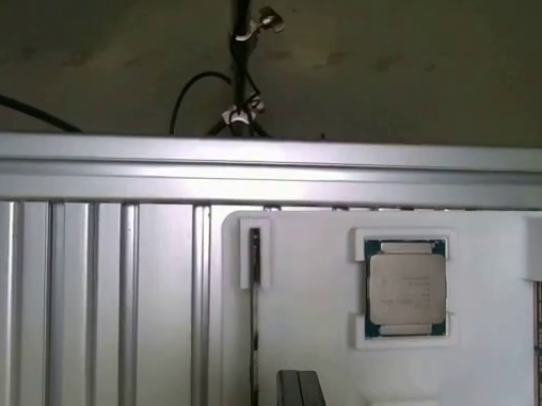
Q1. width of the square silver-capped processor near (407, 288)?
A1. 4.2 centimeters

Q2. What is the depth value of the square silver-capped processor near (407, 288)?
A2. 22.4 centimeters

